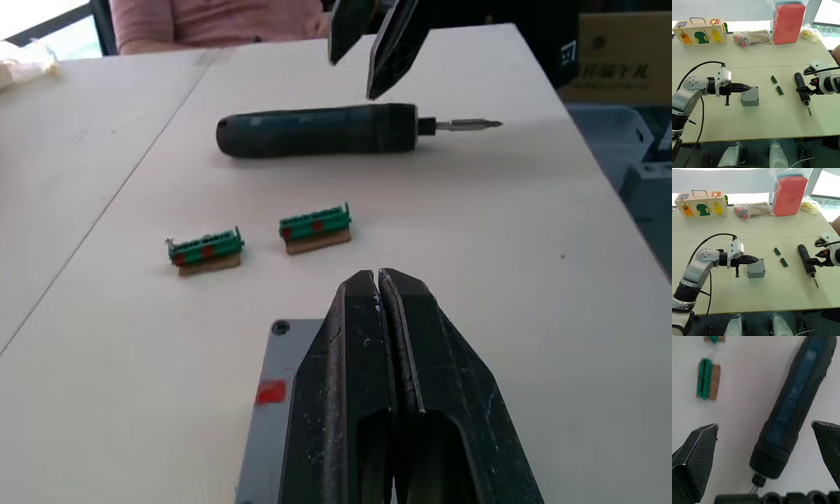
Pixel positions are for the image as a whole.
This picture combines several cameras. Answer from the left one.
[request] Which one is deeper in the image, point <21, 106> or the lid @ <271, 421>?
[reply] Point <21, 106>.
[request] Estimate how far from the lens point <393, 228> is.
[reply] 28.6 cm.
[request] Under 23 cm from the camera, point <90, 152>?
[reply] No.
